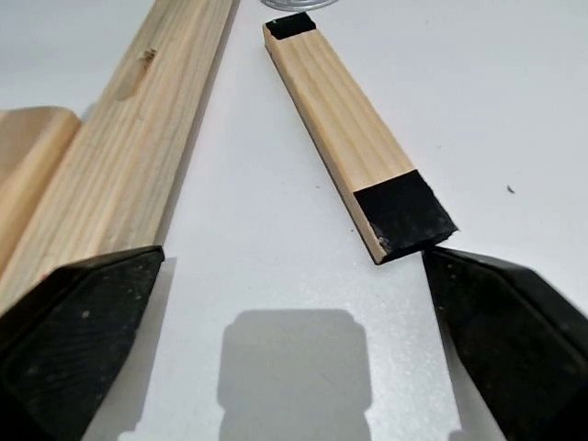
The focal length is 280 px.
<question>Along the viewing direction, how far away is the crossbar at <345, 128>?</question>
<answer>About 11.5 centimetres</answer>
<question>The spot at pixel <459, 278> or the spot at pixel <124, 109>: which one is nearer the camera?</question>
<answer>The spot at pixel <459, 278></answer>
<question>What's the z-distance of the spot at pixel <538, 278> from the camera?</question>
<answer>About 6.3 centimetres</answer>
<question>If I'm looking through this camera, how far away is the spot at pixel <297, 354>?</question>
<answer>About 9.1 centimetres</answer>
